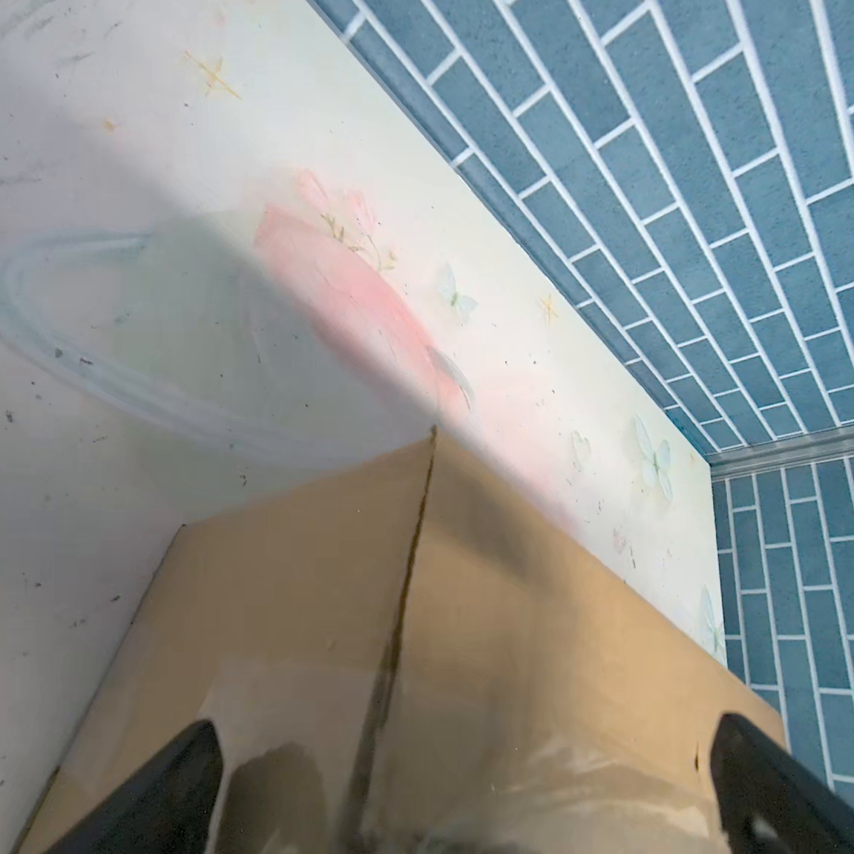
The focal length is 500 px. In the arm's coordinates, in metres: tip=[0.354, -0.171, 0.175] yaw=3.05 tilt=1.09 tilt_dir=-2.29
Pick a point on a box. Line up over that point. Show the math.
Box: at (444, 688)
Where the gripper would land: (457, 741)
Error right in the image ~ -0.008 m
Error up in the image ~ 0.008 m
Image right, in the arm's axes = (cos(yaw), sin(yaw)) = (cos(3.05), sin(3.05)) = (-0.996, 0.091)
Image up, in the arm's axes = (-sin(yaw), cos(yaw)) = (-0.091, -0.996)
Move = error right * image right + error up * image up = -0.008 * (-0.996, 0.091) + 0.008 * (-0.091, -0.996) = (0.007, -0.009) m
New position = tip + move = (0.354, -0.171) + (0.007, -0.009) = (0.361, -0.180) m
Distance to move = sqrt(0.007**2 + (-0.009)**2) = 0.011 m
Lined up to begin with (within 0.02 m)? 0.011 < 0.02, so yes
